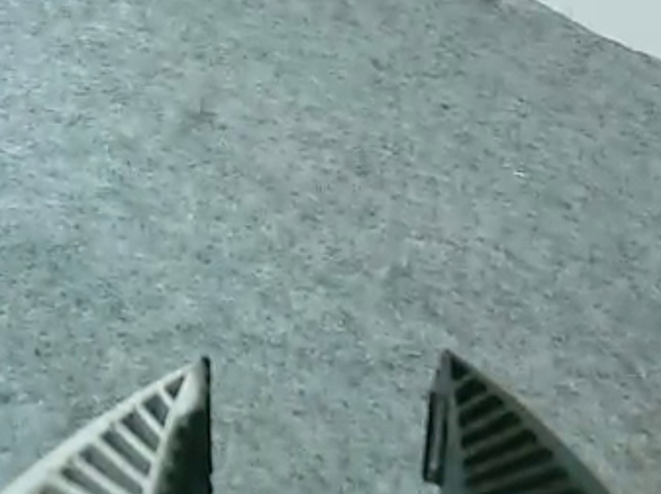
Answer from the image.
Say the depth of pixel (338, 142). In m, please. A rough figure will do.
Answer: 0.39
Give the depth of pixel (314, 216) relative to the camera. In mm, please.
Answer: 355
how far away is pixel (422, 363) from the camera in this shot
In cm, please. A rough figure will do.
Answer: 32
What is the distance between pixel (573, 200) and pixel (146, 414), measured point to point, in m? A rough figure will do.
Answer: 0.33
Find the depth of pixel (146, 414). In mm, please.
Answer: 110
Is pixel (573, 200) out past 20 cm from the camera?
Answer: yes
